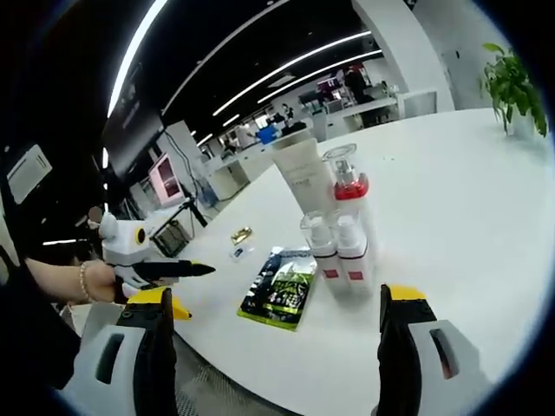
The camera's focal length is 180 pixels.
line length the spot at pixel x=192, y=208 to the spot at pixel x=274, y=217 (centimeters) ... 60.3
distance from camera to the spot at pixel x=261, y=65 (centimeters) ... 333.8
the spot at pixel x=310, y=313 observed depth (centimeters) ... 21.4
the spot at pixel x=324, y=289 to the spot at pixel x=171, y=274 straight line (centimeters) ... 24.3
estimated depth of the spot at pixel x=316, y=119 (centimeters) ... 210.4
